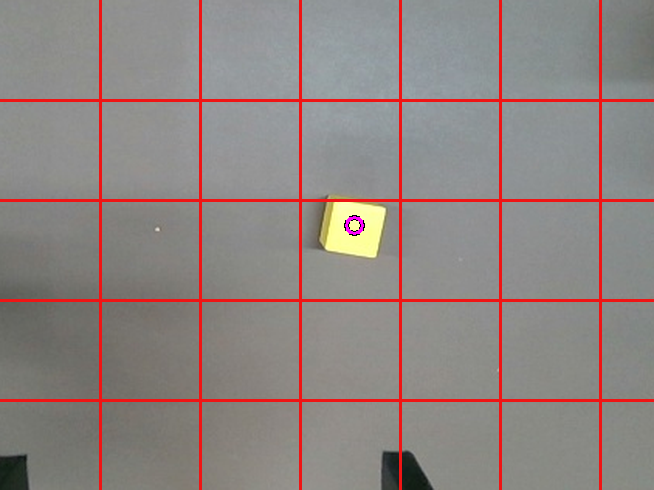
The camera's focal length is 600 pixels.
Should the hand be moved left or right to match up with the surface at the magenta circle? Right
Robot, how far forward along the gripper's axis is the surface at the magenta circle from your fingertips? 15.9 in
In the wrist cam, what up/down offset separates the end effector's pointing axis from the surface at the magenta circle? Up: 1.3 in
